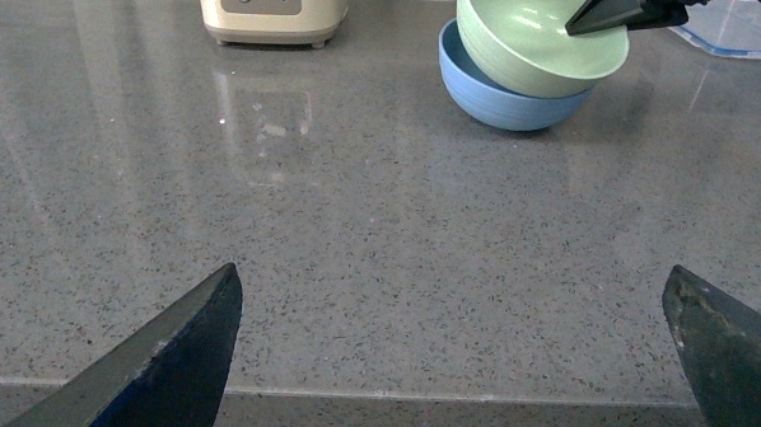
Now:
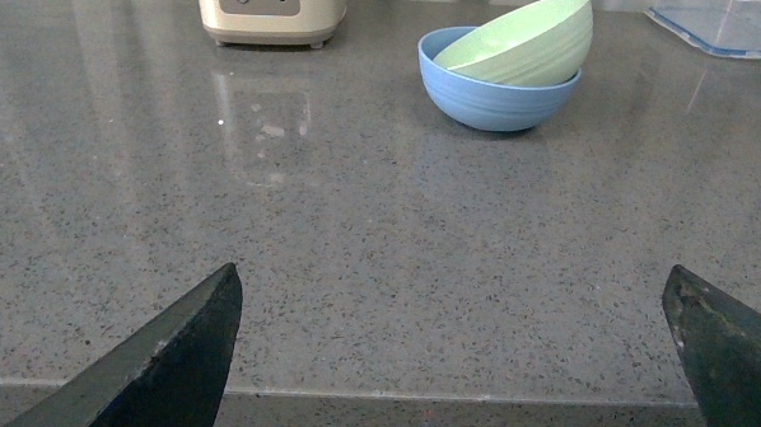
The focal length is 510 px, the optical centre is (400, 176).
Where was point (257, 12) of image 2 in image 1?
[259, 11]
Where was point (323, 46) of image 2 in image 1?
[325, 45]
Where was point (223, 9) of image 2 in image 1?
[224, 8]
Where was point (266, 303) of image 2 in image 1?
[268, 302]
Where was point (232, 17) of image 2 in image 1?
[233, 16]
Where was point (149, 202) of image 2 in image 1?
[151, 201]
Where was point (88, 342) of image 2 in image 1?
[90, 341]
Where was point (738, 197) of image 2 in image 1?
[741, 197]
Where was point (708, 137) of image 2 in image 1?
[710, 138]
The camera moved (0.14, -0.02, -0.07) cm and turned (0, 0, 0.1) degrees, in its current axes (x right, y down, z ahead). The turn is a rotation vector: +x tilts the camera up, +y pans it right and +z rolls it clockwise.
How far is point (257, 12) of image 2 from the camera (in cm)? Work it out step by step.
Same point in image 1: (259, 11)
Lens distortion: small
With the camera's turn undone = (259, 11) rotated by (0, 0, -0.1) degrees = (259, 11)
Parallax in x = 259 - 257 = 2 px, too small to triangulate
Depth ≈ 53.3 cm
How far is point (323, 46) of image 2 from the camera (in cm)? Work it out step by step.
Same point in image 1: (325, 45)
Lens distortion: small
With the camera's turn undone = (325, 45) rotated by (0, 0, -0.1) degrees = (325, 45)
Parallax in x = 325 - 323 = 2 px, too small to triangulate
Depth ≈ 58.9 cm
